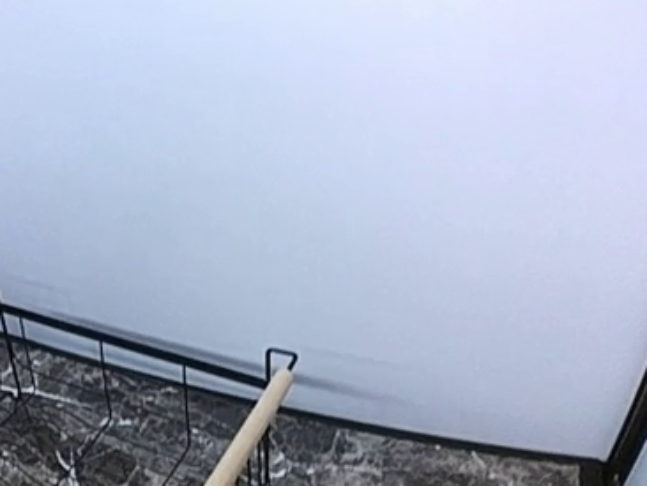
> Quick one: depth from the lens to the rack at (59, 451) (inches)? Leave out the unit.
26.9
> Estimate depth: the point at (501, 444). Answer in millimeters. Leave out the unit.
762
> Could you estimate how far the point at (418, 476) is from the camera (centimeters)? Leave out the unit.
69.0
